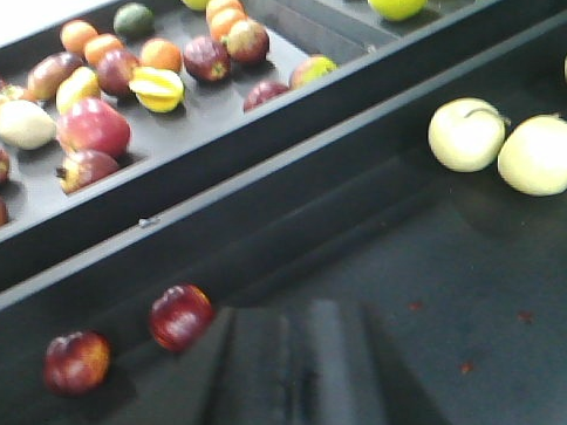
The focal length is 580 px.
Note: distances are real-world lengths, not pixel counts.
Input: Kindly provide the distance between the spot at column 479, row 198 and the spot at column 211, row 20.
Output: 0.641m.
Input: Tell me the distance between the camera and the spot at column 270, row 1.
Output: 1.090m.
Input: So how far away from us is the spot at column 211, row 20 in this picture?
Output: 1.054m.
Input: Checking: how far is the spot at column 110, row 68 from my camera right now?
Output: 0.969m.
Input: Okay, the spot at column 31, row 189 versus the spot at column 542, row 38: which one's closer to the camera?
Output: The spot at column 542, row 38.
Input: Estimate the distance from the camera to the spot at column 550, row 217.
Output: 0.585m.
